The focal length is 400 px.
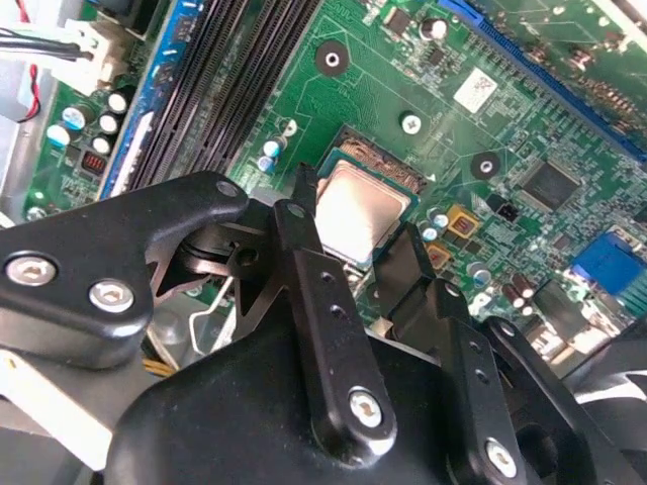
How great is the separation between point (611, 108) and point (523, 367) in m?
0.085

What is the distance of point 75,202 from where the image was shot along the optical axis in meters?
0.168

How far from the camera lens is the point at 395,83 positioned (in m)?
0.147

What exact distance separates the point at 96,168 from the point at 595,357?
200 mm

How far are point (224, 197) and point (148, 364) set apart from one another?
12.0cm

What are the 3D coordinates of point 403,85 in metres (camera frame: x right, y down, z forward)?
(0.030, -0.057, 0.147)

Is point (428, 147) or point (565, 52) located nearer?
point (565, 52)

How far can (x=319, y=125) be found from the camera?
15.4cm

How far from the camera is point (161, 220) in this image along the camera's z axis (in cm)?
8.7

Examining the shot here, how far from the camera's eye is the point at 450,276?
0.188 metres

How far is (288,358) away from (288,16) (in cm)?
11.1

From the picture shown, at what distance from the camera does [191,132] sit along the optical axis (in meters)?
0.151

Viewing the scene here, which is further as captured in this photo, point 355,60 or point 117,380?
point 355,60

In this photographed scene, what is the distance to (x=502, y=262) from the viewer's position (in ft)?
0.609

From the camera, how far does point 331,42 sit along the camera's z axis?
0.457 ft

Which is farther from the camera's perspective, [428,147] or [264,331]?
[428,147]

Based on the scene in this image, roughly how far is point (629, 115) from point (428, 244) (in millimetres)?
81

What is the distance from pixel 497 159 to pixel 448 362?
0.333ft

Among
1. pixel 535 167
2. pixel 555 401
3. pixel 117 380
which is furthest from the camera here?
pixel 535 167

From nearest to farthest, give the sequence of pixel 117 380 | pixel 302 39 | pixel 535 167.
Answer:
pixel 117 380 → pixel 302 39 → pixel 535 167

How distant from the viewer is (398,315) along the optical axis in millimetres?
131

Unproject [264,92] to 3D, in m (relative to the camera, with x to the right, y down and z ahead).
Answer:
(-0.021, -0.052, 0.143)

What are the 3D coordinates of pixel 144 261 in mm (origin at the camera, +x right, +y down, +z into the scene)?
(-34, 4, 76)
